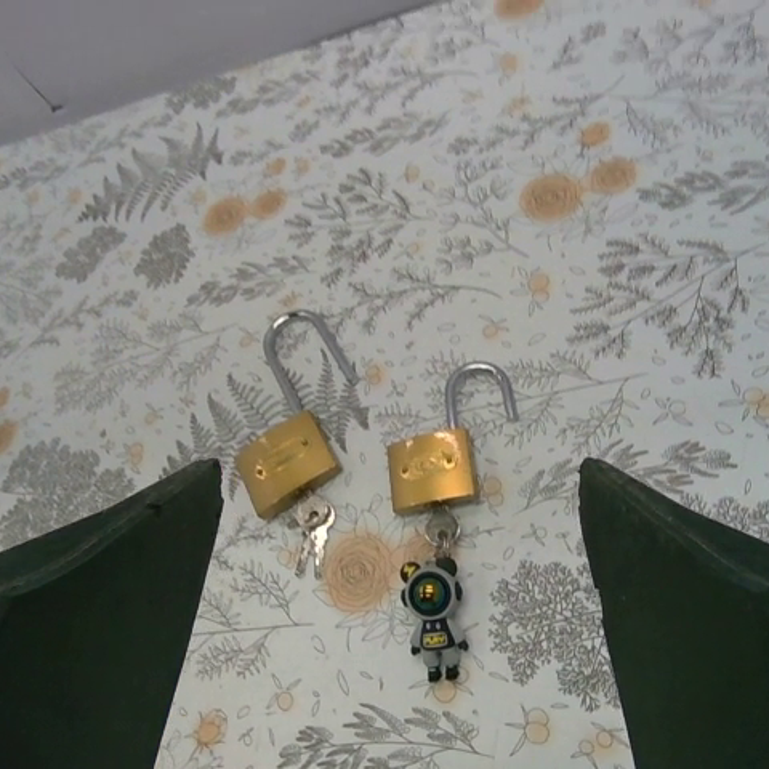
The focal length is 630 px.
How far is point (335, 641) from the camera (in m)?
0.340
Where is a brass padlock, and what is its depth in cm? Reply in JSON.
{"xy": [287, 460], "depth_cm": 37.7}
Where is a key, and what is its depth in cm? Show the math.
Position in the image: (316, 516)
Edges: (304, 572), (319, 496)
Size in the image = sqrt((319 - 304)^2 + (572 - 496)^2) = 77 px
Physical size ≈ 4.4 cm
Depth = focal length * physical size / size in the image = 630 * 4.4 / 77 = 36.0 cm
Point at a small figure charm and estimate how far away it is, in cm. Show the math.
Position in the image: (433, 593)
Edges: (428, 562), (441, 677)
Size in the image = sqrt((441 - 428)^2 + (677 - 562)^2) = 116 px
Physical size ≈ 5.7 cm
Depth = focal length * physical size / size in the image = 630 * 5.7 / 116 = 31.0 cm
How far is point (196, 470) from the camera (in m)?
0.134
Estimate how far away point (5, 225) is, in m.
0.616
